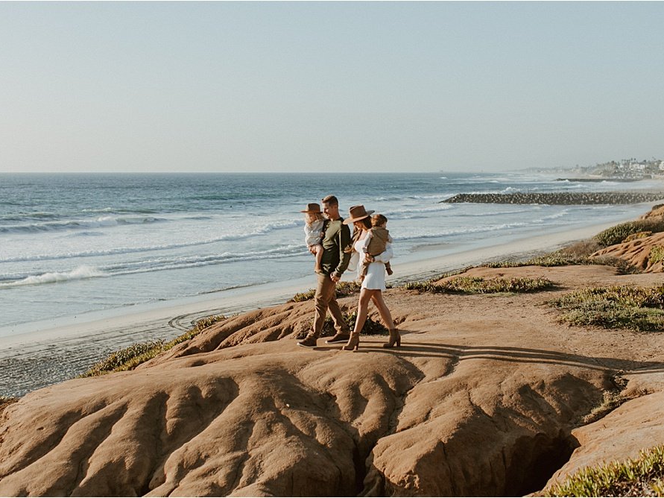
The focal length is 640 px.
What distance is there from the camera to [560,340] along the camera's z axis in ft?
30.3

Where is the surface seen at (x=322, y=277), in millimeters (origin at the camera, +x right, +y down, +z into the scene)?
(-136, 401, 8866)

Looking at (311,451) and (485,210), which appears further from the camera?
(485,210)

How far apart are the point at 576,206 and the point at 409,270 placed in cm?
4986

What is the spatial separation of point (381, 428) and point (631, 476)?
2510 mm

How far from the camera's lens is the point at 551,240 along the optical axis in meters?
33.0

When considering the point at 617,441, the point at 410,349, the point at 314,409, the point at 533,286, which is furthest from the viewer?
the point at 533,286

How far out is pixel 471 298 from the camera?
42.0 ft

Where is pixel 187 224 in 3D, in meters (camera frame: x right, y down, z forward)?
(-10.90, -1.88, 47.72)

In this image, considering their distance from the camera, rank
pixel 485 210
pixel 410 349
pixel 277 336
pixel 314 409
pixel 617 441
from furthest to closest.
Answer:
pixel 485 210
pixel 277 336
pixel 410 349
pixel 314 409
pixel 617 441

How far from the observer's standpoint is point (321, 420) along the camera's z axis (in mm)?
6776

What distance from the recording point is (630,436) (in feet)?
19.4

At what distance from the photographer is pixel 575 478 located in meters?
5.26

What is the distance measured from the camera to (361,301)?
8579 mm

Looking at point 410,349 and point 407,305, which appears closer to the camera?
point 410,349

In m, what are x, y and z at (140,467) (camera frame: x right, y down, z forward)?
(-1.89, 2.15, 6.23)

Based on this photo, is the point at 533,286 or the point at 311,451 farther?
the point at 533,286

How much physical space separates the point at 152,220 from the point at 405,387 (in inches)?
1785

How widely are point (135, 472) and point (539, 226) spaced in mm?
40788

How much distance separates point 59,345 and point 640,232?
20.0 metres

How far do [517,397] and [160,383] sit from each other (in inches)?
162

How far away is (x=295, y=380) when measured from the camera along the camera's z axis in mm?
7642

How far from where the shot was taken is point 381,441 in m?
6.48
